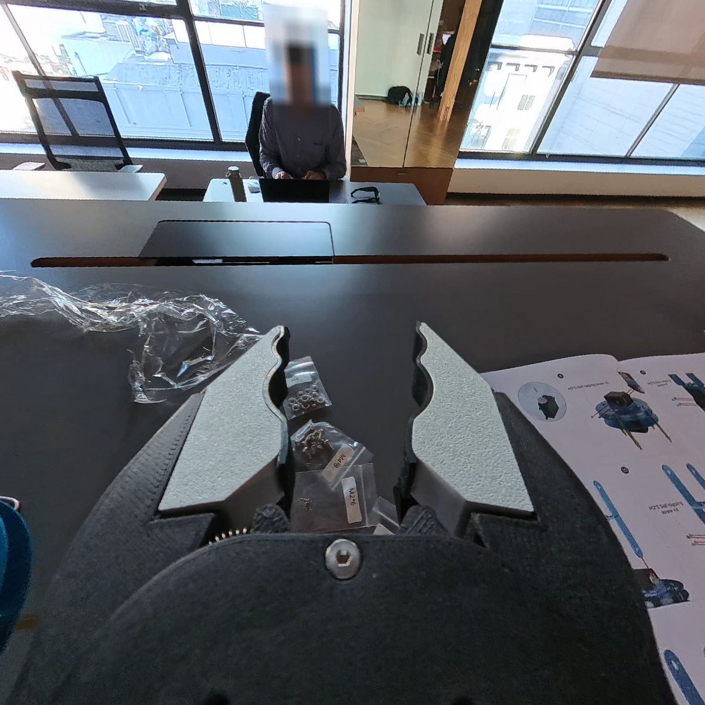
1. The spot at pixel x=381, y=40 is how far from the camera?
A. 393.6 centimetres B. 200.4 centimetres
B.
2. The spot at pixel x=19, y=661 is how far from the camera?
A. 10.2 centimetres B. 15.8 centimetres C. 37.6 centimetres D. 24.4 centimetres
B.
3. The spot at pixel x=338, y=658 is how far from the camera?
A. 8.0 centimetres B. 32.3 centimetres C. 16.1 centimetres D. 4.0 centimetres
D.
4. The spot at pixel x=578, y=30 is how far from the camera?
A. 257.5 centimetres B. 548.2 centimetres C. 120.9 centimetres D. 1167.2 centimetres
A.
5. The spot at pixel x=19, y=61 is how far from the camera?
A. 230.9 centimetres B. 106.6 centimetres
A.
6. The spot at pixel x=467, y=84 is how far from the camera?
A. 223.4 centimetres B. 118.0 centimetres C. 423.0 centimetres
A.
